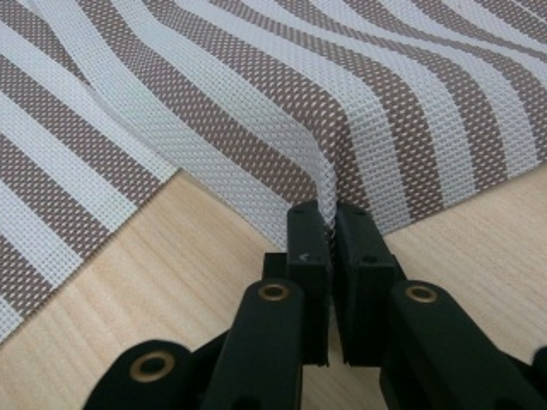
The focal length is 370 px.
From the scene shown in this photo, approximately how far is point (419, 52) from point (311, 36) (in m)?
0.037

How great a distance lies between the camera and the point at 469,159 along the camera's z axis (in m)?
0.097

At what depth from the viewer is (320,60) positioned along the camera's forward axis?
4.27 inches

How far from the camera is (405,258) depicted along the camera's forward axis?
0.113 metres

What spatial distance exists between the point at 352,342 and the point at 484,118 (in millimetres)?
69

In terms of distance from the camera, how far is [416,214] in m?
0.106

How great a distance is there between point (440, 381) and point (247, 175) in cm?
7.3

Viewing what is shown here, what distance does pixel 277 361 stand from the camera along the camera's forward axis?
0.052 metres

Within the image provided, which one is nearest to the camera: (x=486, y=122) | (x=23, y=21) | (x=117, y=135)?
(x=486, y=122)

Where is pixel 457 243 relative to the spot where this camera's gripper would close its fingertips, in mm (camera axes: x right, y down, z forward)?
(44, 5, 1)

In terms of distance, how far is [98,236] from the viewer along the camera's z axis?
0.123 metres

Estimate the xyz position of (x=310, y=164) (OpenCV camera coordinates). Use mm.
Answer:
(10, -11, 98)

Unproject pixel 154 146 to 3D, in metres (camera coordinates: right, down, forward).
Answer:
(-0.043, -0.021, 0.135)

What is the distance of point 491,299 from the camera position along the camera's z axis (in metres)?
0.105

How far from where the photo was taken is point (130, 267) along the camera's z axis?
11.9cm

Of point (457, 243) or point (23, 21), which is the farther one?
point (23, 21)

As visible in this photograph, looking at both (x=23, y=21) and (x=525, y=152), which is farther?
(x=23, y=21)

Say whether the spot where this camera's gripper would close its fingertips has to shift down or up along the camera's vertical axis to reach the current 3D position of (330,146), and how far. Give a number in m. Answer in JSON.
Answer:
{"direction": "up", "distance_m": 0.021}

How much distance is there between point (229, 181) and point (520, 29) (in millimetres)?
127

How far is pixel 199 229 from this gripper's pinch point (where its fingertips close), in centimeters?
3.9

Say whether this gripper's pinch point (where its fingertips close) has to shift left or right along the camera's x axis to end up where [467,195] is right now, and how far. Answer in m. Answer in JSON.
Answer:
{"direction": "right", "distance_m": 0.050}

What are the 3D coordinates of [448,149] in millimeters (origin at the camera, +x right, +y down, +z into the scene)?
(46, -15, 96)

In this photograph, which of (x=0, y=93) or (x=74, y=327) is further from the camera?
(x=0, y=93)

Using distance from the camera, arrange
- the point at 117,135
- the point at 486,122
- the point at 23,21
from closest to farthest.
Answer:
the point at 486,122 < the point at 117,135 < the point at 23,21

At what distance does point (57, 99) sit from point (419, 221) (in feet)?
0.463

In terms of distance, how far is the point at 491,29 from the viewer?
0.460 feet

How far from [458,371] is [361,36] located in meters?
0.116
